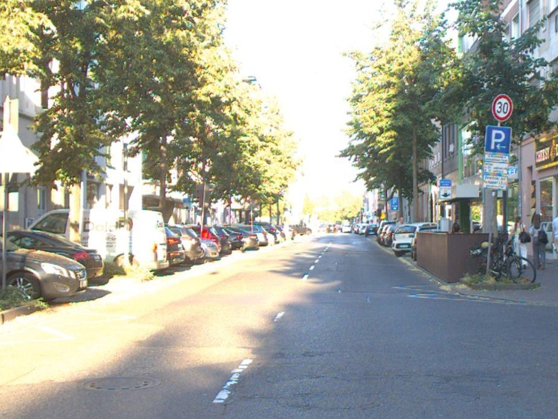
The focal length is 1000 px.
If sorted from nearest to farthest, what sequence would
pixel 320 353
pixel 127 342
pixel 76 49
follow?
pixel 320 353
pixel 127 342
pixel 76 49

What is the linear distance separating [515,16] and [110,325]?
93.1 feet

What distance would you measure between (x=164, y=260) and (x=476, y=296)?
11.3 m

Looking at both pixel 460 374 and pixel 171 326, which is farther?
pixel 171 326

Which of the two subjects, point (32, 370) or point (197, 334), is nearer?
point (32, 370)

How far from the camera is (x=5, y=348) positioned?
42.7ft

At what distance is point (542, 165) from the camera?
3459 cm

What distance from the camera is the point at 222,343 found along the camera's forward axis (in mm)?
13352

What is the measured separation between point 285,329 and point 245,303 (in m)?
5.23

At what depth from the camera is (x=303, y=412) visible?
27.1 feet

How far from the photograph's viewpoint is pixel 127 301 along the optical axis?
22.1m

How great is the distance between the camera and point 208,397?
8879 millimetres

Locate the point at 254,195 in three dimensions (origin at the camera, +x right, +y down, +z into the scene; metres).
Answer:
(-1.74, -1.00, 73.57)

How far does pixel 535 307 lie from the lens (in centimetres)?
1886

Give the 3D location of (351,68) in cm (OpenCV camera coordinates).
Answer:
(379, -701, 5199)

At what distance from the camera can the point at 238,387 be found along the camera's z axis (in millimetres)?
9468

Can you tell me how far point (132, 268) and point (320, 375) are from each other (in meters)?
18.4

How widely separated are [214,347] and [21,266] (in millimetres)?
7298

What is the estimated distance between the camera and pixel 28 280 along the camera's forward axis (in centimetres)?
1884

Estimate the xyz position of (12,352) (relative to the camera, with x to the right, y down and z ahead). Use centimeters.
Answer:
(-327, 168, 1258)

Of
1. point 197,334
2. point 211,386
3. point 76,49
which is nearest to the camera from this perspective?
point 211,386

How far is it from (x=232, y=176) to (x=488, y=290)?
31.4 metres

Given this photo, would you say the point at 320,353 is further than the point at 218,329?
No
